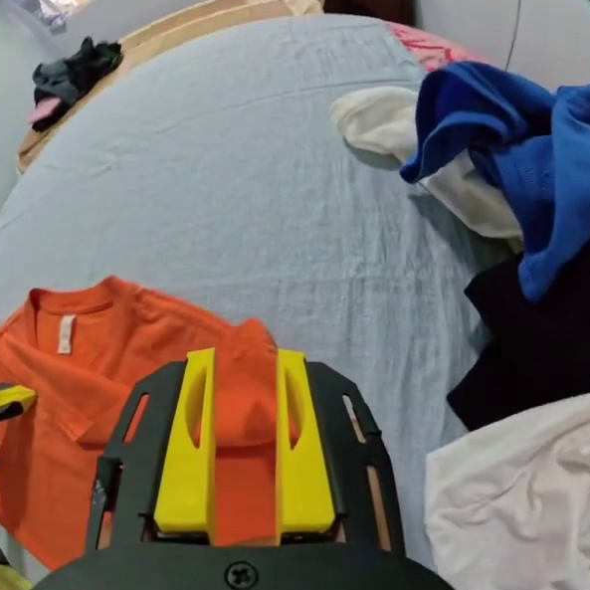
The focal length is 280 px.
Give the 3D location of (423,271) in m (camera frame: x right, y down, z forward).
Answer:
(0.133, -0.029, 0.279)

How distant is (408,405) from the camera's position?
237 mm

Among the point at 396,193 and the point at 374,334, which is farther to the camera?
the point at 396,193

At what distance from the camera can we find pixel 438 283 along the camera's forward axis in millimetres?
273

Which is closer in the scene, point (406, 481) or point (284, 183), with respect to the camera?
point (406, 481)

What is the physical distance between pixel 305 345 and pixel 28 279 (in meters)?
0.555

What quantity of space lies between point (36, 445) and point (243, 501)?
0.367m

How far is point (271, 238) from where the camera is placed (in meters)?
0.317

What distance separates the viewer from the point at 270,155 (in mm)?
367

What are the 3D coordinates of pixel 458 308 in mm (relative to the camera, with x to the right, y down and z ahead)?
(165, 6, 261)

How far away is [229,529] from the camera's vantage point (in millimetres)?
203

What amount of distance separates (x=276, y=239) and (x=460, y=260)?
0.201 metres

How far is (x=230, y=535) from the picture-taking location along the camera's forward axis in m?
0.200

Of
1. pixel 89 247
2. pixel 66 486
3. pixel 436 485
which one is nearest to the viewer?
pixel 436 485

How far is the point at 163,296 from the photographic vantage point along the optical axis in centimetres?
30.2

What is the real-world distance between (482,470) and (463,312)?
0.149m

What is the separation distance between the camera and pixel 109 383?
0.278 meters

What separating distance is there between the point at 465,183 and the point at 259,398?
1.064ft

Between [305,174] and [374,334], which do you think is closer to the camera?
[374,334]

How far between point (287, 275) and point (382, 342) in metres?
0.119

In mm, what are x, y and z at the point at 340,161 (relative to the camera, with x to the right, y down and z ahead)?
(61, -171, 345)

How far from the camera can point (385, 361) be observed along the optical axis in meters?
0.253

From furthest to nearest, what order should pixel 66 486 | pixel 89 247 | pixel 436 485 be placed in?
pixel 89 247 → pixel 66 486 → pixel 436 485
